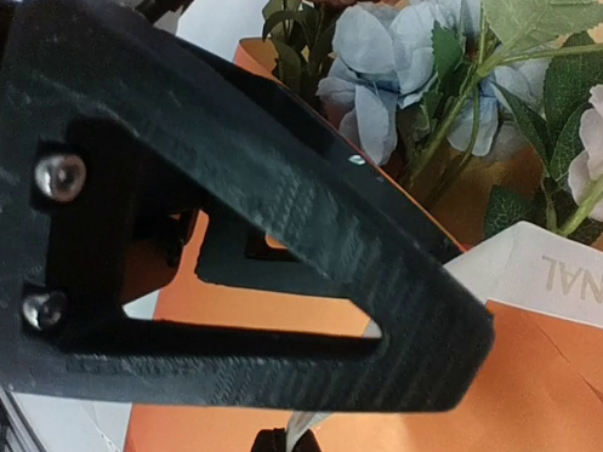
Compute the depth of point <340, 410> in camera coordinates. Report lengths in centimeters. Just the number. 6.0
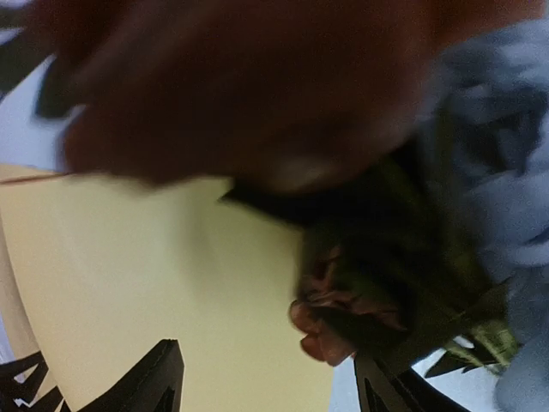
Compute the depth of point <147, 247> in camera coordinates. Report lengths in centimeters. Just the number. 15.5
